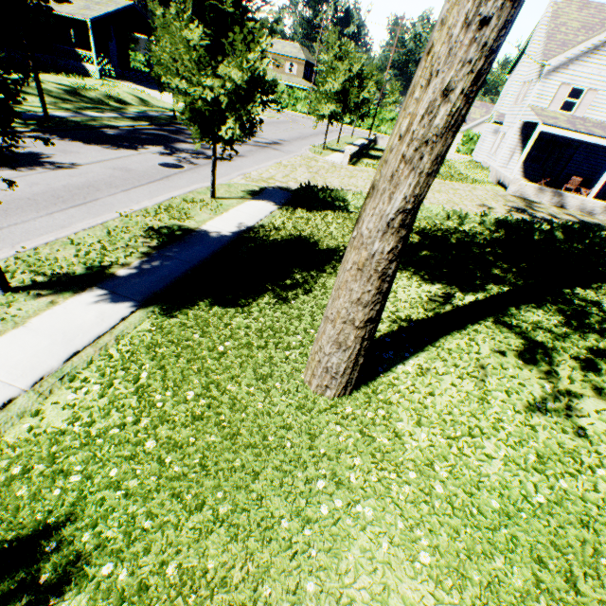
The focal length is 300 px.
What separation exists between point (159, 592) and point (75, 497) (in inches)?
50.8

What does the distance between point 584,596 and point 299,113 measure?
60712 mm

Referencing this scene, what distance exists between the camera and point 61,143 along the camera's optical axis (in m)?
13.2

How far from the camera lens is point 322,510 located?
319 cm

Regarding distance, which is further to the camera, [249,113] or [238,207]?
[238,207]

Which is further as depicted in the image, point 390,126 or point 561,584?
point 390,126

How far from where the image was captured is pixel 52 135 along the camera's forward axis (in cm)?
1385

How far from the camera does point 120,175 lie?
1138 cm

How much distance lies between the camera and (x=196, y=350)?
4969mm

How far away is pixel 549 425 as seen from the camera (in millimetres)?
4293

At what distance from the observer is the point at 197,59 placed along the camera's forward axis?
27.2 feet

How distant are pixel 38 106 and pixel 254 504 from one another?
24984 millimetres

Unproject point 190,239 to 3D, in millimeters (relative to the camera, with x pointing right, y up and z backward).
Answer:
(-3052, 1739, -8242)

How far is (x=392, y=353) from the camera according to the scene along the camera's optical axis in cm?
538

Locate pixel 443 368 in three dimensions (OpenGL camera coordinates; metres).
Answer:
(2.38, -1.11, -5.12)

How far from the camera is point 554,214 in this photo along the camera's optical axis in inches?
657

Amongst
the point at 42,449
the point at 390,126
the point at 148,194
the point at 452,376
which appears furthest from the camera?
the point at 390,126

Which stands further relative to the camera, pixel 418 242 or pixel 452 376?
pixel 418 242

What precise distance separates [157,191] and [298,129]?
28314mm

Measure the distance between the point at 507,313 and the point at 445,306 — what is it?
4.06ft

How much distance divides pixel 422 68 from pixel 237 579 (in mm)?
4665

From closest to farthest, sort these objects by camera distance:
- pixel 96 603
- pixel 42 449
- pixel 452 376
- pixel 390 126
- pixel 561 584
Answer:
pixel 96 603 → pixel 561 584 → pixel 42 449 → pixel 452 376 → pixel 390 126

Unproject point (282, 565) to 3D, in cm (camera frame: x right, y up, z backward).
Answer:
(-19, -245, -283)
